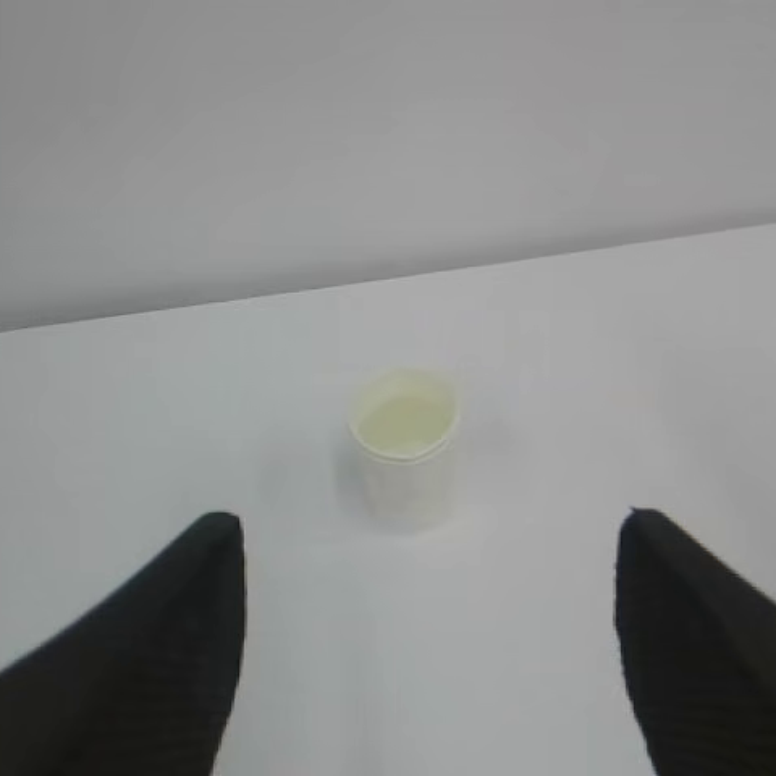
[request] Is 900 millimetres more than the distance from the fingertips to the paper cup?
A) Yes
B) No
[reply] A)
